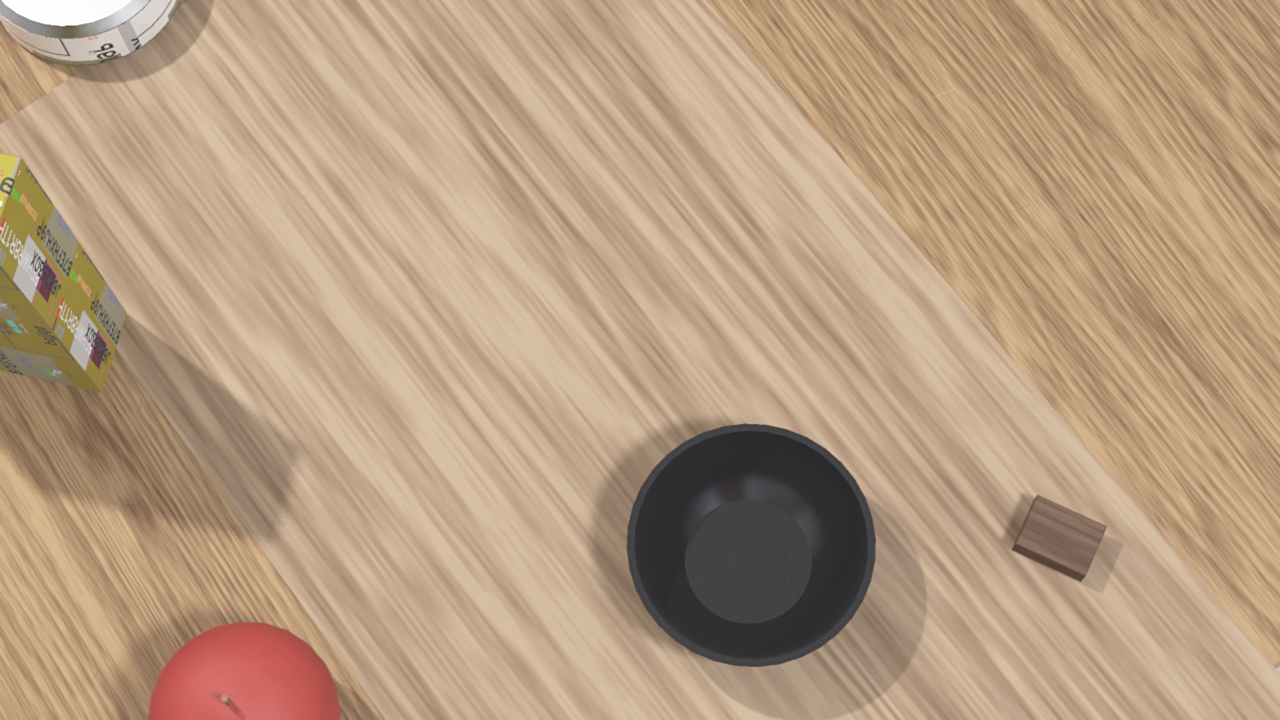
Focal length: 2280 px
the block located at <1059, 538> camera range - 36.1 in.
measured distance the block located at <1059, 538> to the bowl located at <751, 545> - 4.9 in.
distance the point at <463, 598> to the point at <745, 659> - 4.8 in.
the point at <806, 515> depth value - 36.4 in.
